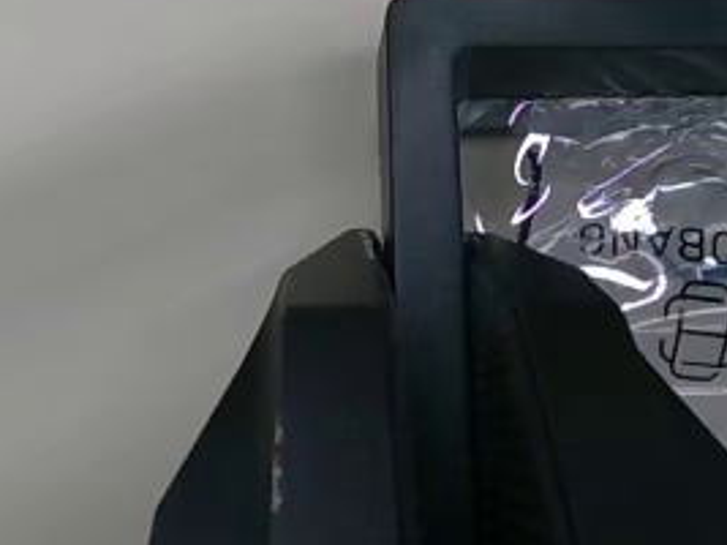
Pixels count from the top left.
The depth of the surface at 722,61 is 3.9 inches.
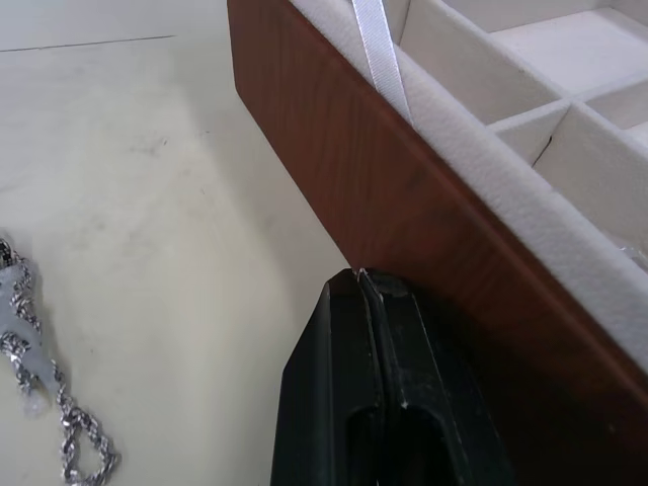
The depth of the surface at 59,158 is 5.1 inches.
